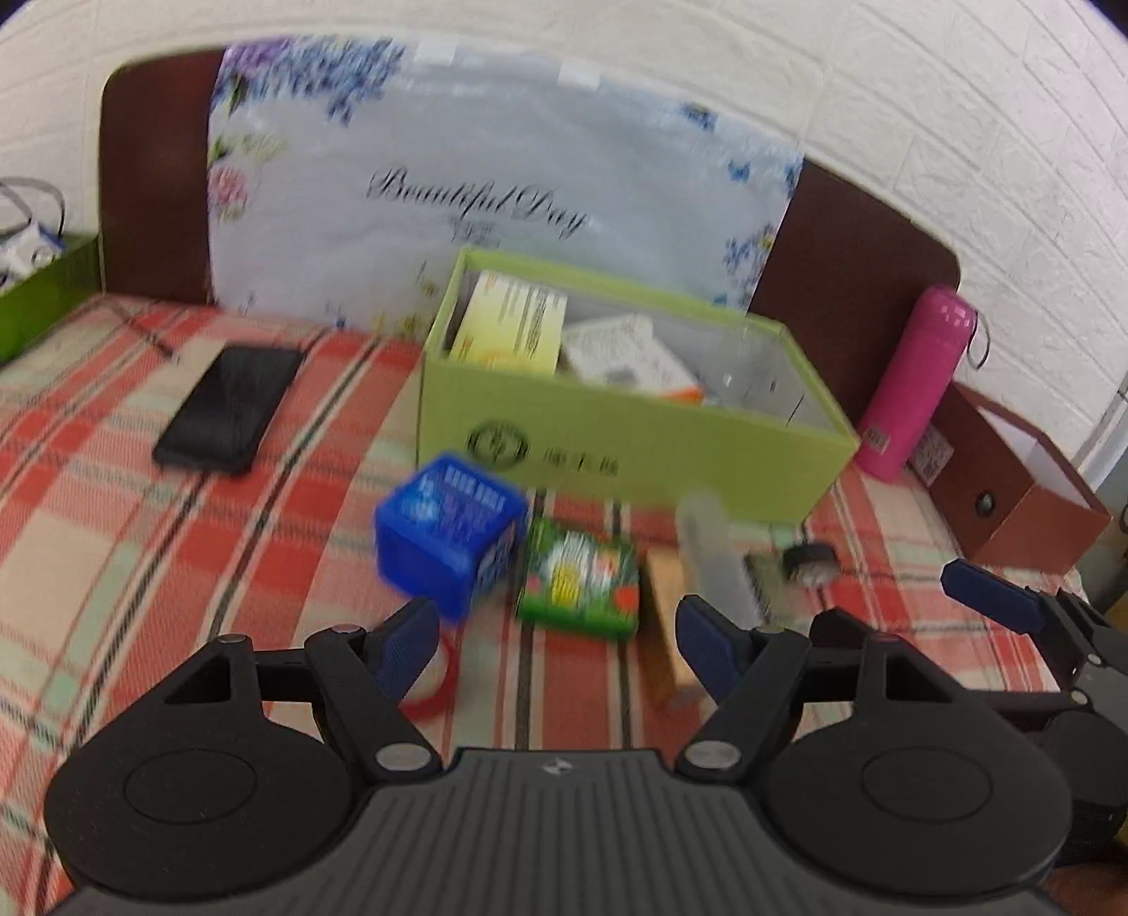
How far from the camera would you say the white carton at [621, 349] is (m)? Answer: ~0.352 meters
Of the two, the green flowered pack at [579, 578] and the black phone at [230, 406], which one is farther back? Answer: the black phone
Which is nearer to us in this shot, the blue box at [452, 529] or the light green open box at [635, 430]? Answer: the blue box
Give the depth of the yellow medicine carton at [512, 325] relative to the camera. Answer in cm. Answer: ~33.6 centimeters
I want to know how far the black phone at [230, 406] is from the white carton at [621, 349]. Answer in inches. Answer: ~10.7 inches
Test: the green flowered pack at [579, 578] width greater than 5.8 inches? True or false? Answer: false
